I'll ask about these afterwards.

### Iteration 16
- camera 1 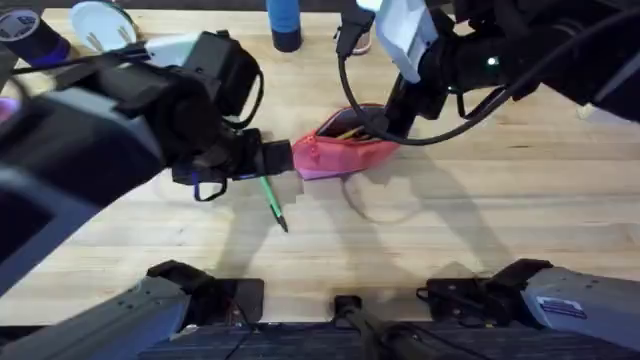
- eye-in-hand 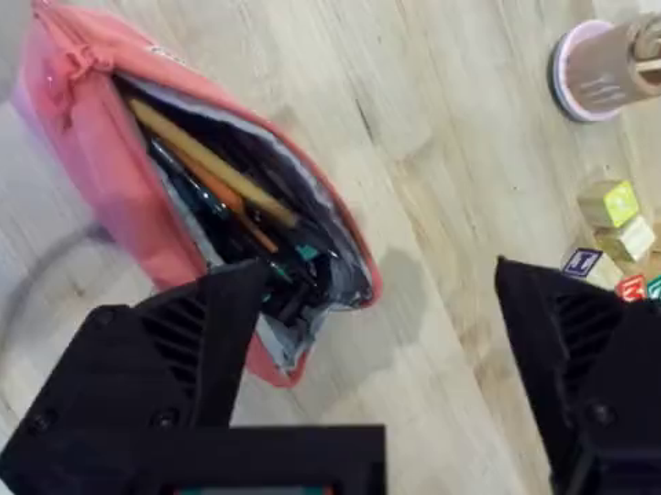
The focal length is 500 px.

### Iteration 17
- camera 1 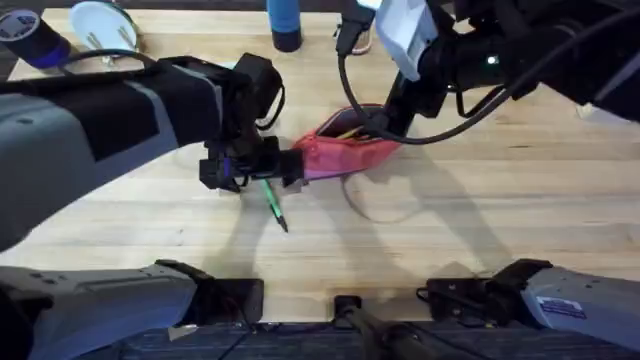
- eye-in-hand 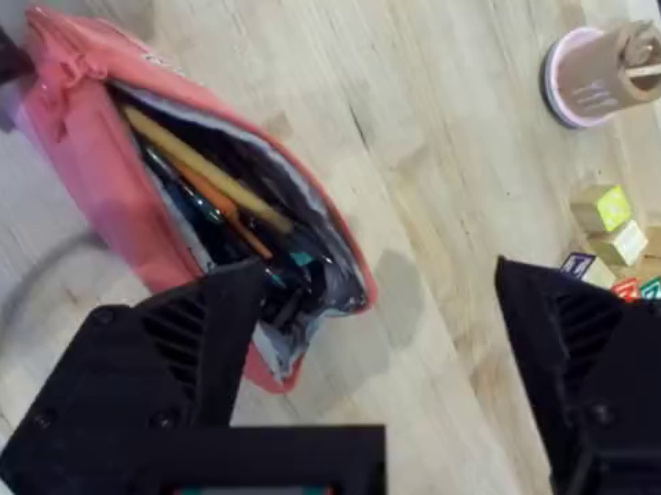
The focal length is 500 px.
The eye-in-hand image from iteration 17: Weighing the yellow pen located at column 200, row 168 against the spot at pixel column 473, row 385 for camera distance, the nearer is the yellow pen located at column 200, row 168.
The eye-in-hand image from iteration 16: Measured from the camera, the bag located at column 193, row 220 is 10.1 inches away.
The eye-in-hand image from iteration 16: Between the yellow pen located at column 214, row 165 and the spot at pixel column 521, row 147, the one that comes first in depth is the yellow pen located at column 214, row 165.
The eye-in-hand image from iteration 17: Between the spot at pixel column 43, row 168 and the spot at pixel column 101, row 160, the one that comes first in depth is the spot at pixel column 101, row 160.
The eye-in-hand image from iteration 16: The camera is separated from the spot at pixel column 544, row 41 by 15.4 inches.
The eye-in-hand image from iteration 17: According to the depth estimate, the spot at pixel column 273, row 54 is 13.2 inches from the camera.
